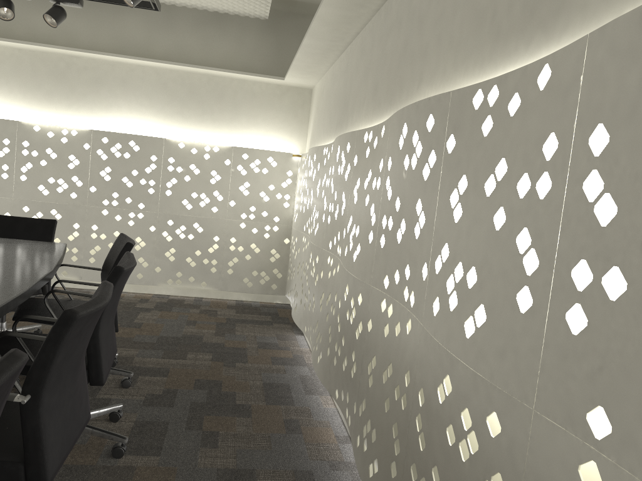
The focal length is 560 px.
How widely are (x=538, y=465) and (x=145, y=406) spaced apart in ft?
6.88

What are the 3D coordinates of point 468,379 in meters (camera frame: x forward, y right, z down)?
(1.20, 0.32, 0.30)

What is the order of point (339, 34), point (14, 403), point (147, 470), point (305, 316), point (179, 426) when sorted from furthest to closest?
1. point (305, 316)
2. point (339, 34)
3. point (179, 426)
4. point (147, 470)
5. point (14, 403)

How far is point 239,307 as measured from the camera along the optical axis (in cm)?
491

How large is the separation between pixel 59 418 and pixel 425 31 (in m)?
1.70

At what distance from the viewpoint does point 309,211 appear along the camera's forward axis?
413cm

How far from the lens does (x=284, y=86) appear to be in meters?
5.08

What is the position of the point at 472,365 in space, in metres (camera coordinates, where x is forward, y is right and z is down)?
(1.19, 0.32, 0.27)

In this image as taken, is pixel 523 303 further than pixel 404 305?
No

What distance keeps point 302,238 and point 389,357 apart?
101 inches

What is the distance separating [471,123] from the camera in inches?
54.6

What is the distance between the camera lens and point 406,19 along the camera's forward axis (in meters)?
2.26

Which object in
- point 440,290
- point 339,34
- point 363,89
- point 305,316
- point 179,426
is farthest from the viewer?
point 305,316

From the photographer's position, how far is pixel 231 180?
4.95 m

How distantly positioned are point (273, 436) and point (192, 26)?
3.80m

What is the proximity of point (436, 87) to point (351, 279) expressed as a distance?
36.1 inches

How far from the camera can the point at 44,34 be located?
4728 mm

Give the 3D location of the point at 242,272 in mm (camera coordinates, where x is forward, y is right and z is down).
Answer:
(5047, -709, 293)

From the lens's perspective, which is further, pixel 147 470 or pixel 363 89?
pixel 363 89

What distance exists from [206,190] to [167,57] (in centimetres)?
122

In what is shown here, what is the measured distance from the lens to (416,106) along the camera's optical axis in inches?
68.2

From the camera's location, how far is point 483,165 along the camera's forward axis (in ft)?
4.23

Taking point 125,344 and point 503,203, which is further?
point 125,344
